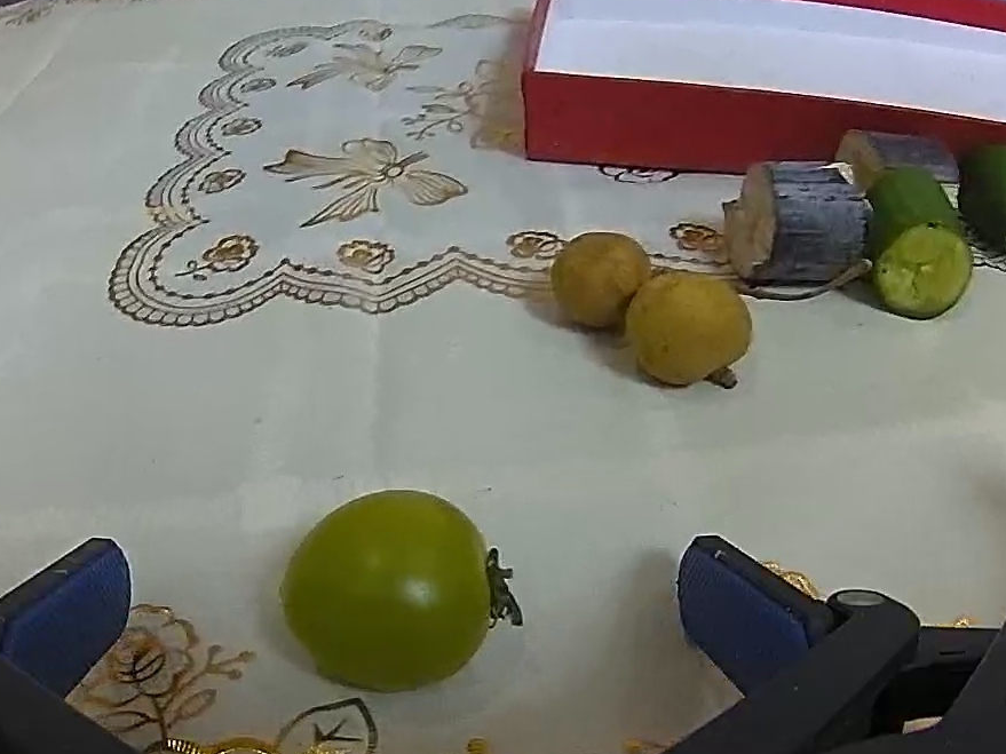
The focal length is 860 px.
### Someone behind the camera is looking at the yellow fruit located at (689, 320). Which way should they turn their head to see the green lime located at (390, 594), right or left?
left

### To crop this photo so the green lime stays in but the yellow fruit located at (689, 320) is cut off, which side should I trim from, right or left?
right

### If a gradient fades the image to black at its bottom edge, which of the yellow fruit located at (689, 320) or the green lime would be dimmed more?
the green lime

